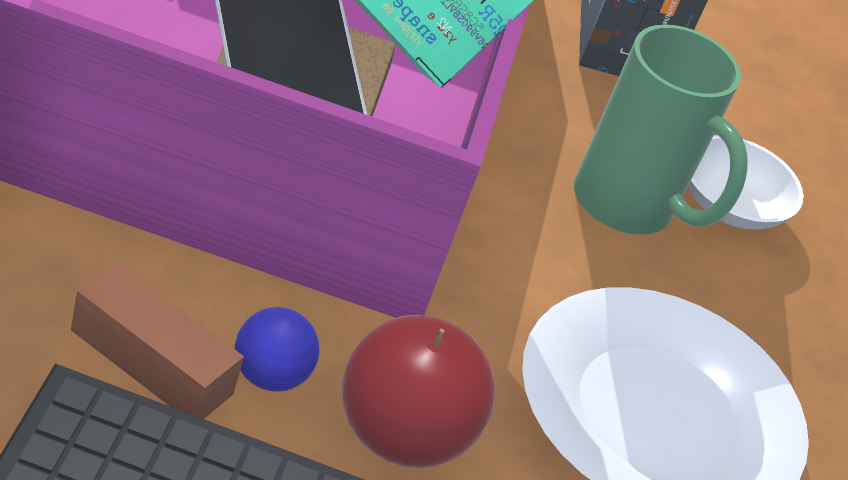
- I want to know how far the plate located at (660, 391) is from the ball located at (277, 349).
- Approximately 22.6 cm
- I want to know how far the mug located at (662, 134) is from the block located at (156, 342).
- Approximately 32.5 cm
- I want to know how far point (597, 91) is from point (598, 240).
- Approximately 14.8 cm
